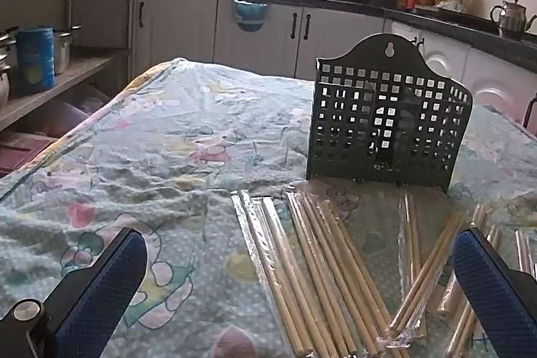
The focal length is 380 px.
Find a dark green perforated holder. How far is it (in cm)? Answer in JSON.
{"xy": [387, 126], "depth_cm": 40.9}
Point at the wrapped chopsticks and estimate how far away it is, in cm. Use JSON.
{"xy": [329, 279], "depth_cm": 26.6}
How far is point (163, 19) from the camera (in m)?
1.722
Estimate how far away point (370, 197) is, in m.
0.390
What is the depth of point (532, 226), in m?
0.359
